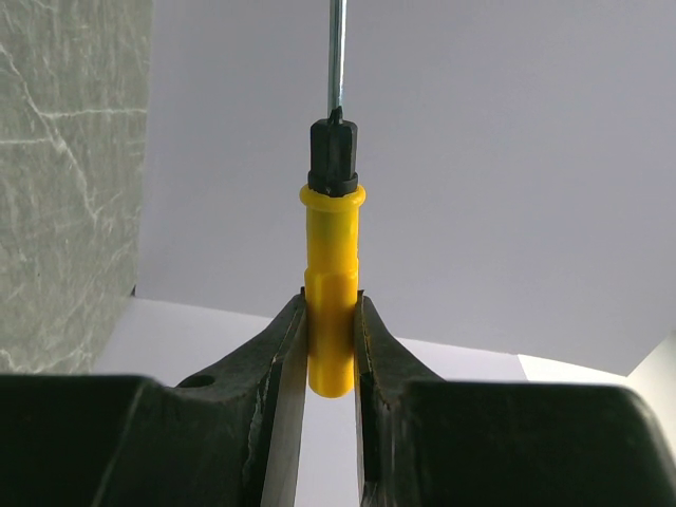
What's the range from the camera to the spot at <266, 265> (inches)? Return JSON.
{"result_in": 31.2}

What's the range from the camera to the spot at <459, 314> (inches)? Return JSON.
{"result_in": 33.9}

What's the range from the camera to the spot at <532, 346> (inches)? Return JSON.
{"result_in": 36.0}

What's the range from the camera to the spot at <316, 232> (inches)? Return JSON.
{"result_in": 4.8}

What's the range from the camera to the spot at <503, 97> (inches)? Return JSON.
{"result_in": 24.8}

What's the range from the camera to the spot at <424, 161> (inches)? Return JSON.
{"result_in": 27.1}

